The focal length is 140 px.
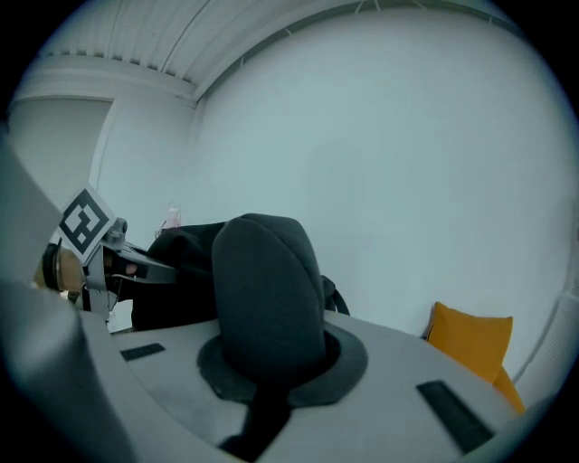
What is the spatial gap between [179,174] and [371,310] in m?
1.841

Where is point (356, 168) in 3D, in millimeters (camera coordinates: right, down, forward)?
(241, -236, 431)

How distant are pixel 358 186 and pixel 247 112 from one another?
85.9 centimetres

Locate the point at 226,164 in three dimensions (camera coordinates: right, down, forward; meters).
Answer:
(-0.418, -0.473, 0.808)

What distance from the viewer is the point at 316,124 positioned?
1.610 feet

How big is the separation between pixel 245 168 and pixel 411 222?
809mm

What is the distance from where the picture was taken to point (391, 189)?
1.236 ft

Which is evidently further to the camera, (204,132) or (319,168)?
(204,132)

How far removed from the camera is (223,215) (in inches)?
33.28

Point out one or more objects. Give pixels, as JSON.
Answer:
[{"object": "padded black strap", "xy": [267, 289]}]

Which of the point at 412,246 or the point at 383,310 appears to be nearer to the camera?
the point at 412,246

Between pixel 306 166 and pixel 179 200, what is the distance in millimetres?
1349

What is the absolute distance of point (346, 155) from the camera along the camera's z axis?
44.3 centimetres

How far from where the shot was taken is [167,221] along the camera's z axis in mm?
712

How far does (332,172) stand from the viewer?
0.480 m

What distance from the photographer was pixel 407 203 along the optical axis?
352 millimetres

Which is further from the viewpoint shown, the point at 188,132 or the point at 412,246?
the point at 188,132

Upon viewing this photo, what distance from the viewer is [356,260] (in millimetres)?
454
